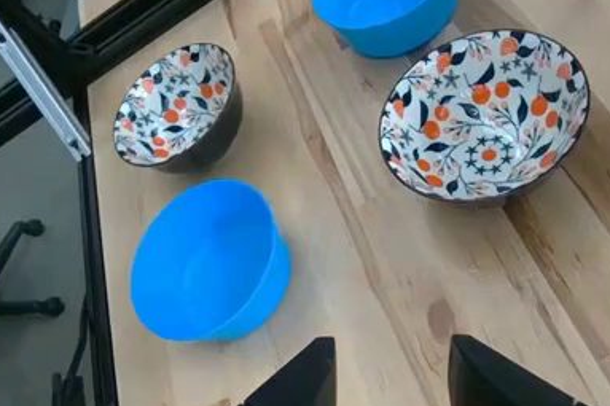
Of the floral mini bowl at (489, 101) and the plain blue mini bowl at (209, 273), which lies nearer to the camera? -> floral mini bowl
Width across the floral mini bowl at (489, 101), please. In centimetres, please. -> 12.0
From the floral mini bowl at (489, 101), how far is the plain blue mini bowl at (209, 273) in centimetres? -> 24.2
